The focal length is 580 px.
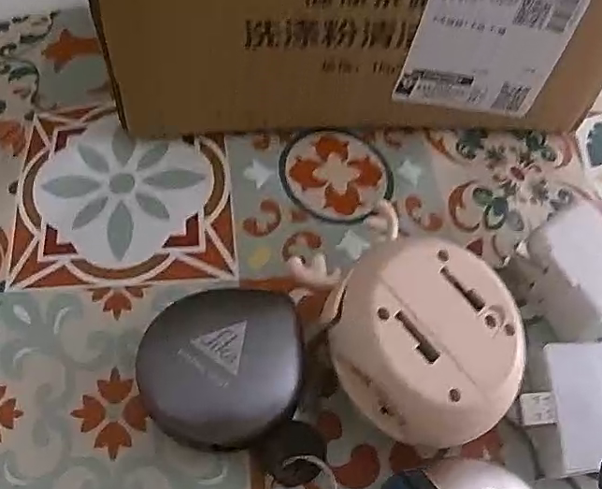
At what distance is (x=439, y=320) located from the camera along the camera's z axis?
7.14 inches

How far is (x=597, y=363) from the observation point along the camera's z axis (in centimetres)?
20.2

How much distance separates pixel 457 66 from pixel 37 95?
0.203 m

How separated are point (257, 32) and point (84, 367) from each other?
14.1 cm

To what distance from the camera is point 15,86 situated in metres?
0.270

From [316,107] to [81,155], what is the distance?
0.107m

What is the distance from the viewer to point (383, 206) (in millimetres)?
228

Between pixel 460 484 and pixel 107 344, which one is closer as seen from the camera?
pixel 460 484

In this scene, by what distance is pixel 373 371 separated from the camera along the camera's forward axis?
171mm

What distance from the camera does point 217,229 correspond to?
23.2cm

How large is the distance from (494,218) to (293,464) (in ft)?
0.462

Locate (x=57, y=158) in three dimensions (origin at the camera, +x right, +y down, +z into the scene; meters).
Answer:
(-0.107, -0.041, 0.241)

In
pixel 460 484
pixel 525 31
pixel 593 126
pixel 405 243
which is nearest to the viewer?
pixel 460 484

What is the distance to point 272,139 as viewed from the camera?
0.261 metres

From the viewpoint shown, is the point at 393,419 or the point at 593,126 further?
the point at 593,126

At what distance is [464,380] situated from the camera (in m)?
0.173

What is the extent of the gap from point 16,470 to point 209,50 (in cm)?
17.1

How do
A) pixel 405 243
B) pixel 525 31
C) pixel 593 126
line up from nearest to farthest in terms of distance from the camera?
1. pixel 405 243
2. pixel 525 31
3. pixel 593 126

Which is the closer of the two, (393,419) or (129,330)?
(393,419)

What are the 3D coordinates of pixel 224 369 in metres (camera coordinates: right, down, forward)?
(-0.023, 0.038, 0.171)

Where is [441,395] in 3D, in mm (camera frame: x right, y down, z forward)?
(45, 44, 169)

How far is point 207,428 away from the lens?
0.165m
